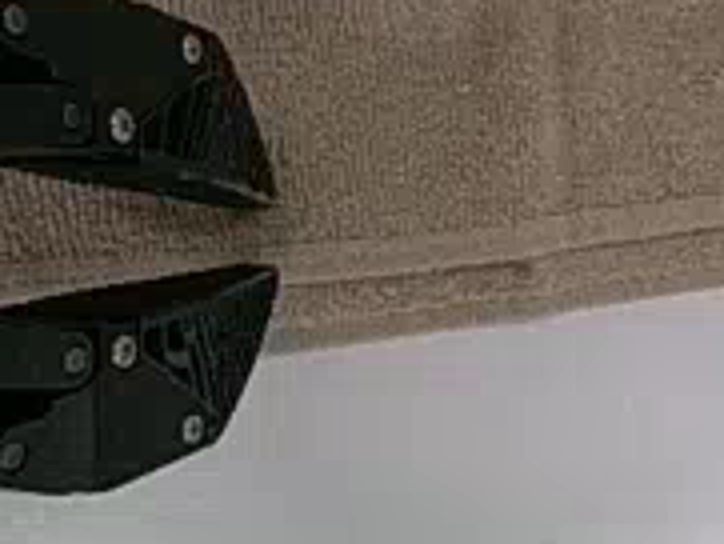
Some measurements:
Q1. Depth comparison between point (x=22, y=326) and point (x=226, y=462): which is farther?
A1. Point (x=226, y=462).

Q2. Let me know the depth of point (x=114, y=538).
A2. 24.2 centimeters.

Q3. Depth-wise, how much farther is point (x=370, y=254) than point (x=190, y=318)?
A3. 6.3 centimeters.

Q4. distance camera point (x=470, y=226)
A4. 22.8 centimeters.

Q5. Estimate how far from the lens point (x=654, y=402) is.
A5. 25.4 centimeters.

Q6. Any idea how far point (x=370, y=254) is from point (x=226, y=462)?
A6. 6.7 centimeters.

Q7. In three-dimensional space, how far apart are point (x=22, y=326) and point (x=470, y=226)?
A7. 11.7 centimeters.

